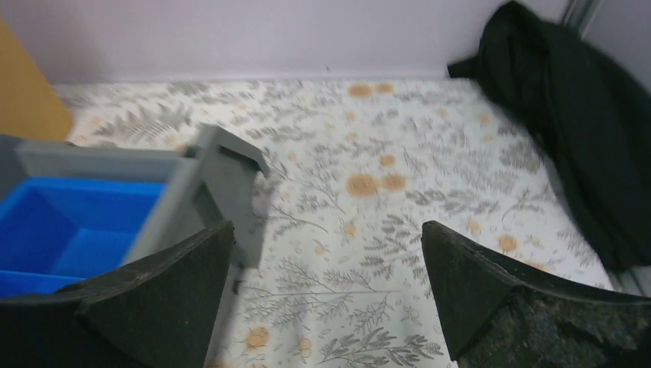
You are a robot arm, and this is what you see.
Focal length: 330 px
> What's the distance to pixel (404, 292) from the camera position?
33 cm.
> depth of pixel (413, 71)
57 cm.
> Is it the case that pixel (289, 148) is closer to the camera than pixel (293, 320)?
No.
